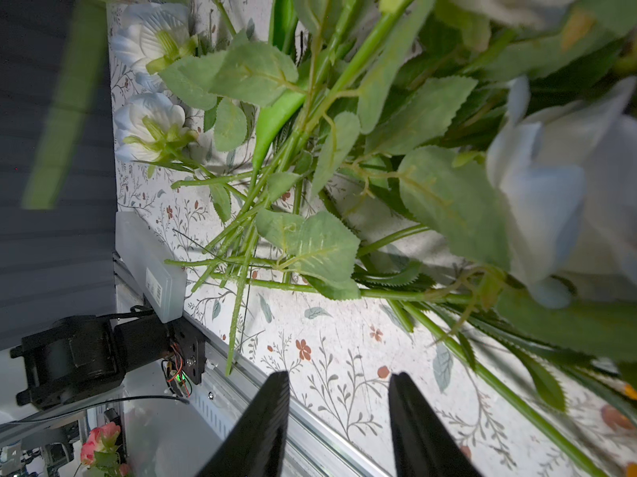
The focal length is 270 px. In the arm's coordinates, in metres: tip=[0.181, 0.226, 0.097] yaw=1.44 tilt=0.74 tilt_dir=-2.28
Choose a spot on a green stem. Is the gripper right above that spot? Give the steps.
Green stem: at (399, 235)
Going straight down, the gripper lands at: (425, 316)
Error right in the image ≈ -0.021 m
Error up in the image ≈ 0.043 m
Image right, in the arm's axes = (cos(yaw), sin(yaw)) = (cos(1.44), sin(1.44)) = (0.130, 0.991)
Image up, in the arm's axes = (-sin(yaw), cos(yaw)) = (-0.991, 0.130)
Move = error right * image right + error up * image up = -0.021 * (0.130, 0.991) + 0.043 * (-0.991, 0.130) = (-0.045, -0.015) m
New position = tip + move = (0.181, 0.226) + (-0.045, -0.015) = (0.136, 0.211) m
Length of the move = sqrt((-0.045)^2 + (-0.015)^2) = 0.047 m
Lined up (within 0.02 m)? 0.047 >= 0.02, so no
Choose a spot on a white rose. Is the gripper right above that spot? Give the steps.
White rose: at (574, 158)
Going straight down, the gripper lands at: (425, 316)
Error right in the image ≈ 0.059 m
Error up in the image ≈ 0.072 m
Image right, in the arm's axes = (cos(yaw), sin(yaw)) = (cos(1.44), sin(1.44)) = (0.130, 0.991)
Image up, in the arm's axes = (-sin(yaw), cos(yaw)) = (-0.991, 0.130)
Move = error right * image right + error up * image up = 0.059 * (0.130, 0.991) + 0.072 * (-0.991, 0.130) = (-0.064, 0.068) m
New position = tip + move = (0.181, 0.226) + (-0.064, 0.068) = (0.117, 0.294) m
Length of the move = sqrt((-0.064)^2 + 0.068^2) = 0.093 m
Lined up (within 0.02 m)? 0.093 >= 0.02, so no
